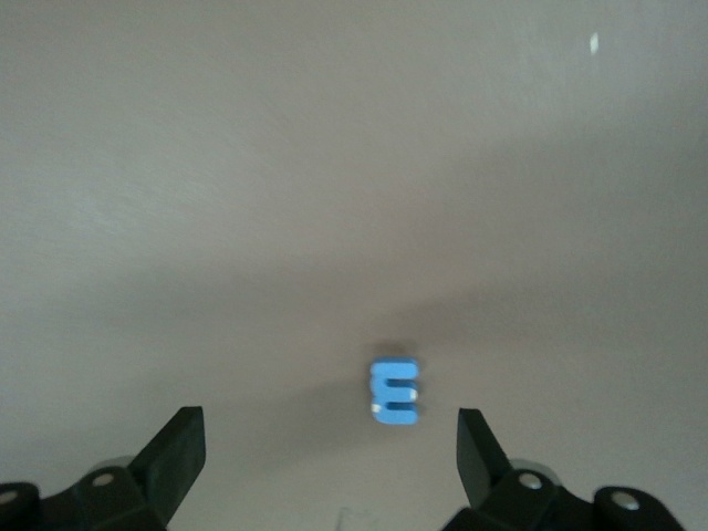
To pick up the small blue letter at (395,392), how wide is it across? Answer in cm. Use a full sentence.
The small blue letter at (395,392) is approximately 2.5 centimeters in width.
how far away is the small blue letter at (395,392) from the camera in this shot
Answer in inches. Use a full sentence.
Relative to the camera, the small blue letter at (395,392) sits at a depth of 9.1 inches.
